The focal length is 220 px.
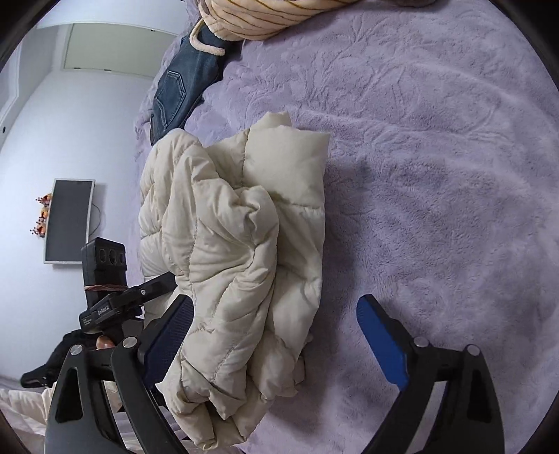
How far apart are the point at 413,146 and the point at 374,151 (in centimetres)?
3.1

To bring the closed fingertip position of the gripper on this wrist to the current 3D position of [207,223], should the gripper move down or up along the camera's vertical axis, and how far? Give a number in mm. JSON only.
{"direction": "up", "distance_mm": 45}

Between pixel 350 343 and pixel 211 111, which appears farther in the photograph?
pixel 211 111

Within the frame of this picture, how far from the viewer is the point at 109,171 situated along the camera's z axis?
1448mm

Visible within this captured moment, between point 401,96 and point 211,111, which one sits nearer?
point 401,96

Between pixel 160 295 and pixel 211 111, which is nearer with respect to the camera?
pixel 160 295

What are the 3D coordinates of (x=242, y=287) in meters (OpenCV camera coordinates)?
(-0.018, 0.029, 0.121)

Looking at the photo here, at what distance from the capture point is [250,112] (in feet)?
0.748

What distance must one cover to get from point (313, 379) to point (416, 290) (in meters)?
0.117

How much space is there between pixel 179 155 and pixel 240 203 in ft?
0.199

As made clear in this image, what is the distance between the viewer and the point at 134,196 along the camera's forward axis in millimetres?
939

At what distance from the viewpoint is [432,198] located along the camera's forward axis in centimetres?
10.5

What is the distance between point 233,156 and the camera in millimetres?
147

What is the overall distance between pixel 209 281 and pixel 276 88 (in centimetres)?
21.4

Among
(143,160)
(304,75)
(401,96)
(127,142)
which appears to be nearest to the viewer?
(401,96)

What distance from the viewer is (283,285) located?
0.133m

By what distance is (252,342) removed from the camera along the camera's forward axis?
0.403 ft

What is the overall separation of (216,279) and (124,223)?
1.861 m

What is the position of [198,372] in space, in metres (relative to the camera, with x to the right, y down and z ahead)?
(-0.053, 0.095, 0.122)

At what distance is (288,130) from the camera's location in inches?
4.89

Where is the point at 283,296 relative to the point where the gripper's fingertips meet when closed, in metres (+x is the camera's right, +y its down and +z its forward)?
(0.005, 0.000, 0.000)

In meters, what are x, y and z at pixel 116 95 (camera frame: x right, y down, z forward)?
(-1.738, -1.566, 1.468)

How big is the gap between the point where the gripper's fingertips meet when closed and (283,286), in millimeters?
8

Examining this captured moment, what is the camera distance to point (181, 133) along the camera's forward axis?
5.16 inches

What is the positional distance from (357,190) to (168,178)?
0.139m

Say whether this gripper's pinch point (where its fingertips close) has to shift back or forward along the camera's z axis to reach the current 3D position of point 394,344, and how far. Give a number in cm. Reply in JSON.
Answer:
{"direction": "back", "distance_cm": 6.1}

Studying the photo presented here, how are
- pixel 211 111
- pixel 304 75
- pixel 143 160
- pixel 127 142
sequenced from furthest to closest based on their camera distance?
1. pixel 127 142
2. pixel 143 160
3. pixel 211 111
4. pixel 304 75
